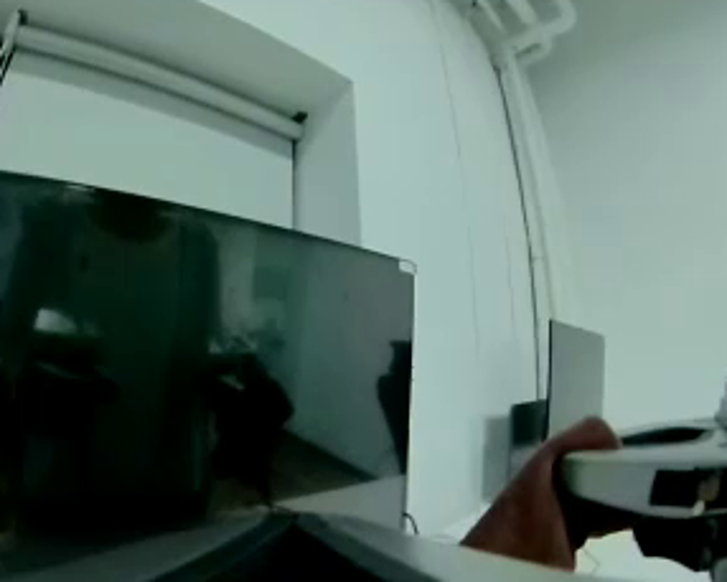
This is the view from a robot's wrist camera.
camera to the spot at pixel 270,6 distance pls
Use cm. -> I'd say 73.9 centimetres.
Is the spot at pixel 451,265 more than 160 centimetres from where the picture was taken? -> no
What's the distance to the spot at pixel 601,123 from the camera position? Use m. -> 1.810 metres or so.
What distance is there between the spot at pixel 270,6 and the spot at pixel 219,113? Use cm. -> 27.0 centimetres
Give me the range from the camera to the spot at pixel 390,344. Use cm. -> I'd say 41.0 centimetres.
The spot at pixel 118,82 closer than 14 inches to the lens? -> no
